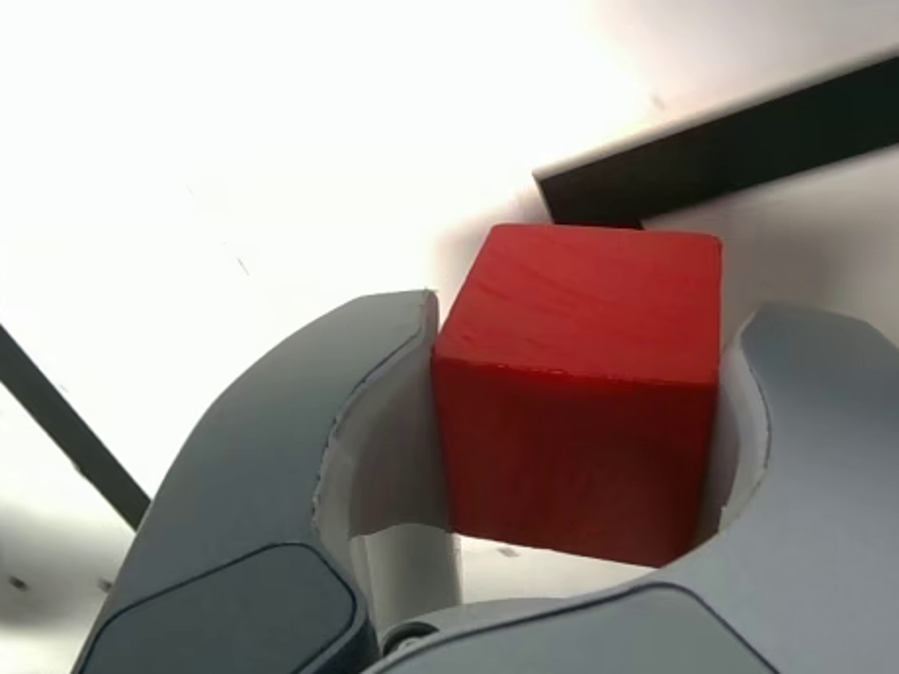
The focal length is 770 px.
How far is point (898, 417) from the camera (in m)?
0.08
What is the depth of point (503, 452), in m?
0.11
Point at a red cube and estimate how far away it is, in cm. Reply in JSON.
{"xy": [577, 344], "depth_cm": 10.5}
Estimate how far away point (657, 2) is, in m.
0.14
